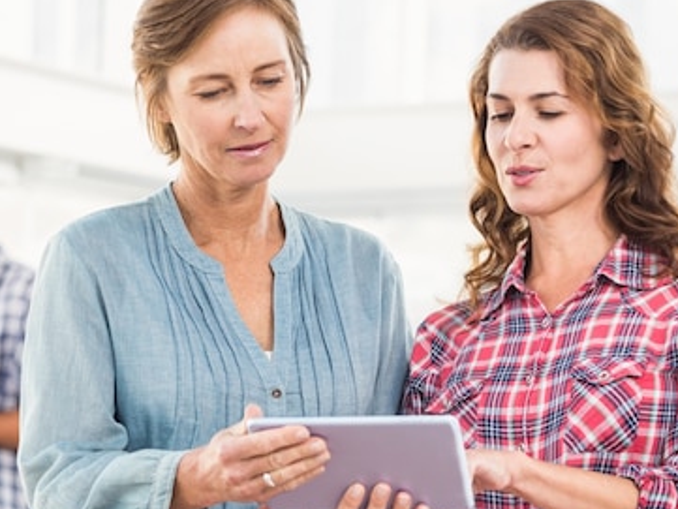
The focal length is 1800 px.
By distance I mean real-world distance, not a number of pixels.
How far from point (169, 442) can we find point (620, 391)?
55cm

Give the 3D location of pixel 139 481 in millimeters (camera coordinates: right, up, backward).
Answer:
(-231, -264, -2079)

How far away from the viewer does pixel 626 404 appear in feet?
7.03

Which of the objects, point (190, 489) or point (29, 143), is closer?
point (190, 489)

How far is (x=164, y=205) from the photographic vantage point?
92.7 inches

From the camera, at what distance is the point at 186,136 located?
2292mm

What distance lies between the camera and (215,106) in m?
2.26

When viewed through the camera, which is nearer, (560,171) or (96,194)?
(560,171)

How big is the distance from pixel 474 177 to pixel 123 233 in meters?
0.51

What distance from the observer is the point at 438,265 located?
298 inches

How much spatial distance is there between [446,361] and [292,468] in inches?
17.8

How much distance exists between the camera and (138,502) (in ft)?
6.80

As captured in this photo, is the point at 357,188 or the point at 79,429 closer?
the point at 79,429

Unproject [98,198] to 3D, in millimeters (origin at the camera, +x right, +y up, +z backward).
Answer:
(-953, 224, -7085)

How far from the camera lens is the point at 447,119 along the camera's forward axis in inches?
291

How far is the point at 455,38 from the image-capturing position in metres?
7.90

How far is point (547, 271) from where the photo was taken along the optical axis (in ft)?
7.62

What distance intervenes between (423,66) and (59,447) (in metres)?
5.92

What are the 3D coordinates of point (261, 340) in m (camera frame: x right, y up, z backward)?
(-0.10, -0.11, -2.29)

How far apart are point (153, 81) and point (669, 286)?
27.8 inches

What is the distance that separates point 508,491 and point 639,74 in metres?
0.57
